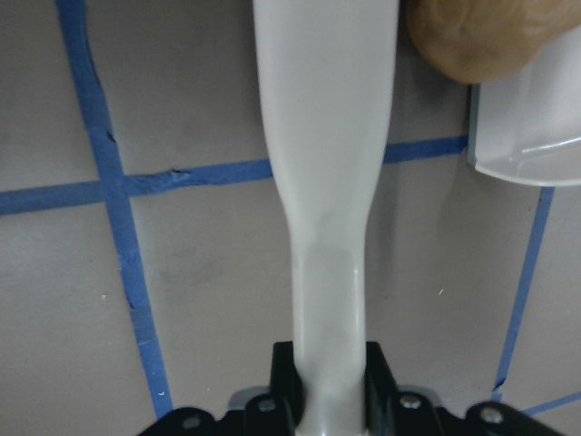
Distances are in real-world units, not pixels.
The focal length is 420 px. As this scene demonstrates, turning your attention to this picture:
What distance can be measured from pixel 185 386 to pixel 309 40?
7.75 inches

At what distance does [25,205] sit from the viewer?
175 mm

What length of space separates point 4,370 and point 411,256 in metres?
0.218

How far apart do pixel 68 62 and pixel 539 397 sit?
1.298 ft

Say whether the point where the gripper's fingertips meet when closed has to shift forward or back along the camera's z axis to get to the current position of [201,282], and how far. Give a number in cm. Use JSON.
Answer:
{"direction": "forward", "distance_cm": 5.2}

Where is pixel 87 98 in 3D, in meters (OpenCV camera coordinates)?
(-0.081, -0.048, 0.165)

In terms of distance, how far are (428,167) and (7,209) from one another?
19.6 centimetres

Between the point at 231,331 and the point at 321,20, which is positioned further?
the point at 231,331

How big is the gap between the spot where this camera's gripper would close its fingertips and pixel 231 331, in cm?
8.3

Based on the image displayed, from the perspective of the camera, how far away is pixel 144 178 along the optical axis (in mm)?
183

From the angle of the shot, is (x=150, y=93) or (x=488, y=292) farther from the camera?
(x=488, y=292)

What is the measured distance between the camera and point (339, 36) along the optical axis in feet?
0.383

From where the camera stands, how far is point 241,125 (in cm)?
18.6

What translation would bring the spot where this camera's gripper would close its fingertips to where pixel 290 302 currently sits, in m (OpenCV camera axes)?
(-0.014, -0.011, 0.072)

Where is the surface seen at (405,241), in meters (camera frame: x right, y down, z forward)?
(0.063, 0.012, 0.237)

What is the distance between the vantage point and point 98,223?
0.186 meters

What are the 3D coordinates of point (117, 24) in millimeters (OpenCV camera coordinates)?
(-66, -73, 158)

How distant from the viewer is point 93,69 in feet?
0.530

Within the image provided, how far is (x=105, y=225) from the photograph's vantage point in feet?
0.614

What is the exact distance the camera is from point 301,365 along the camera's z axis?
0.438 ft

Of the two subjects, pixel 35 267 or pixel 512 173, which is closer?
pixel 35 267

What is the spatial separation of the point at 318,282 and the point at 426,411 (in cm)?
4.6

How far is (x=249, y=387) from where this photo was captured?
0.249 meters

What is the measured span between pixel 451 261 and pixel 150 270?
0.171 m

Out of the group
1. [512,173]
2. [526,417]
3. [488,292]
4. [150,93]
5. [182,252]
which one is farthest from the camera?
[488,292]

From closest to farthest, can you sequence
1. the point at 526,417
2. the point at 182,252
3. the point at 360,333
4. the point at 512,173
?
the point at 526,417
the point at 360,333
the point at 182,252
the point at 512,173

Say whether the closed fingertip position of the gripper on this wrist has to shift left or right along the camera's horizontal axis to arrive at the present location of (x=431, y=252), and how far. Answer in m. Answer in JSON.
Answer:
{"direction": "right", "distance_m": 0.068}
